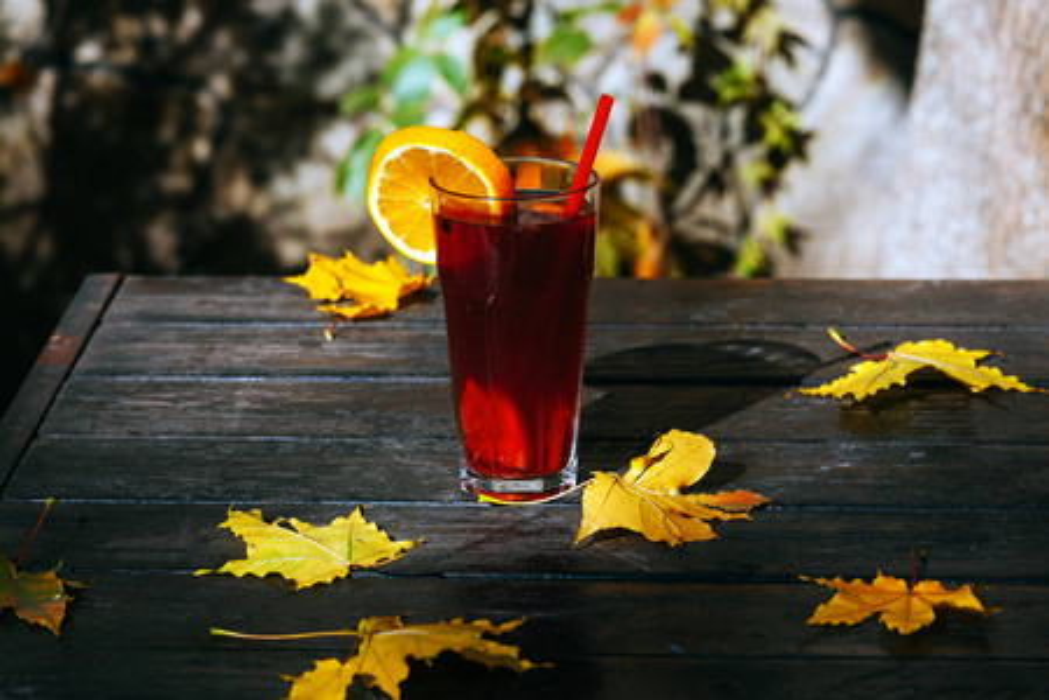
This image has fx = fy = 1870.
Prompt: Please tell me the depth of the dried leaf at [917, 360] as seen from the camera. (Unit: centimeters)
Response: 96.9 centimeters

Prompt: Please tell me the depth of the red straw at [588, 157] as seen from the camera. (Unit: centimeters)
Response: 84.5 centimeters

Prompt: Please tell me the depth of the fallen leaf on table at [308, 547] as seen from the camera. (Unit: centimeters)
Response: 79.8 centimeters

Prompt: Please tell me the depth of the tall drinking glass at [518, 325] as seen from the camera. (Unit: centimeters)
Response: 84.1 centimeters

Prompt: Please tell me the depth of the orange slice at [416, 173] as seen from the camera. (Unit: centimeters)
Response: 89.3 centimeters

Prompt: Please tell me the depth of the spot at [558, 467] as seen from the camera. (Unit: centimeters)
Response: 85.7 centimeters

